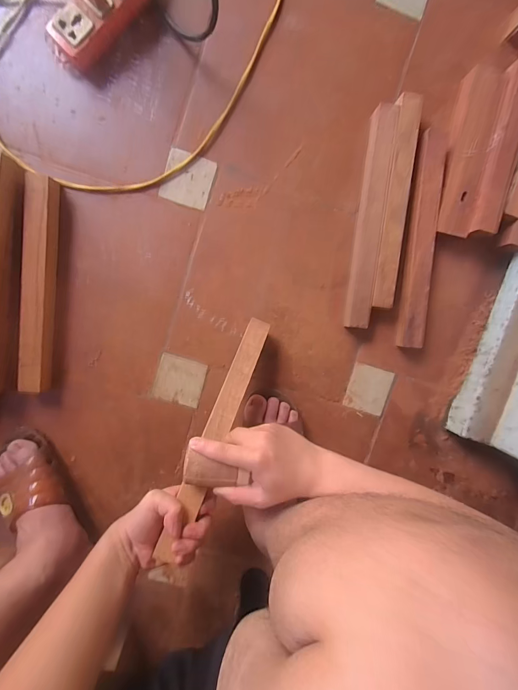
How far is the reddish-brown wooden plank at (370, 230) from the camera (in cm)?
52.1
